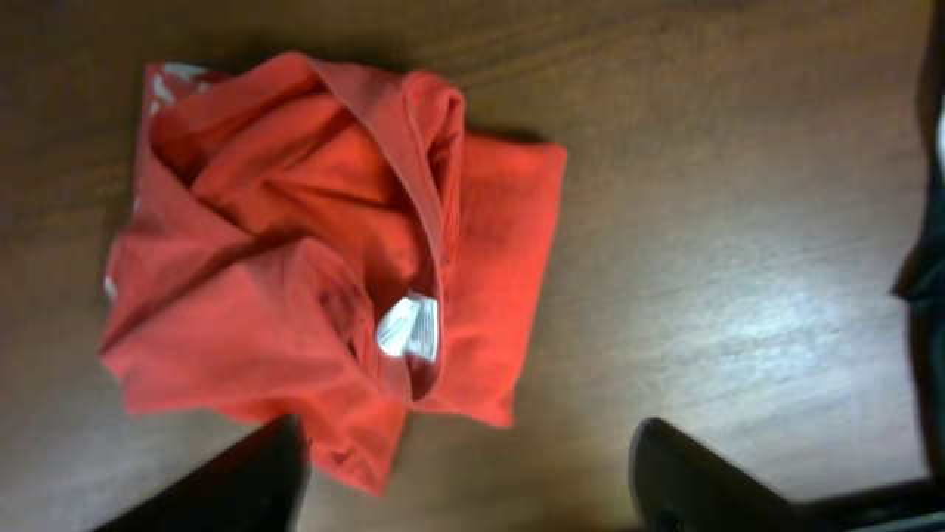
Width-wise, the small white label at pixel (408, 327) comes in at 0.029 metres.
